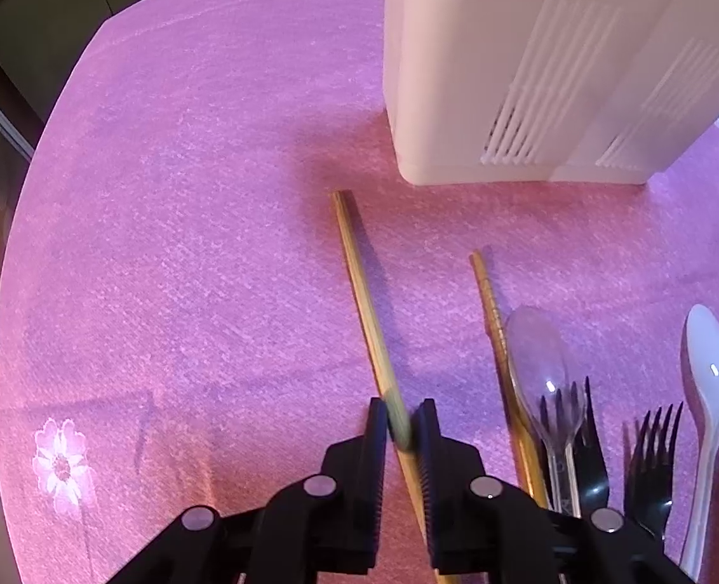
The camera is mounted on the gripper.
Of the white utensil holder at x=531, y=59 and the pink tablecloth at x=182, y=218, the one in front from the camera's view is the white utensil holder.
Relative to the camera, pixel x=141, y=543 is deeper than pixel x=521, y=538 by 5.4 centimetres.
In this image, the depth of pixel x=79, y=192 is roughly 16.4 centimetres.
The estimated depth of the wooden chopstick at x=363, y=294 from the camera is 13.9 centimetres.
